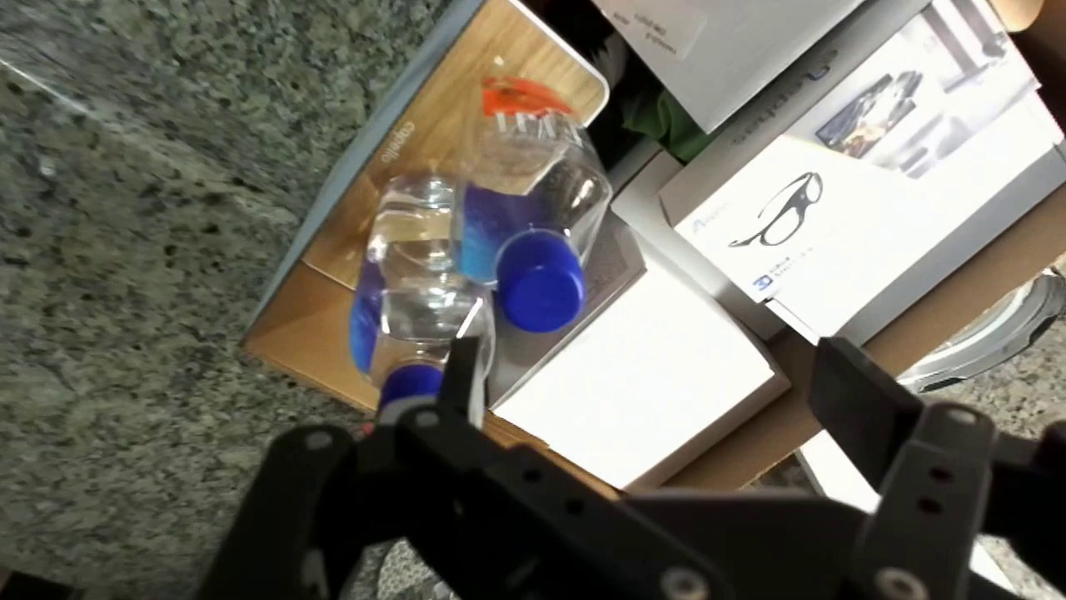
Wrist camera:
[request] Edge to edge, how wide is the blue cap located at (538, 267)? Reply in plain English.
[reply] The blue cap located at (538, 267): about 2.7 cm.
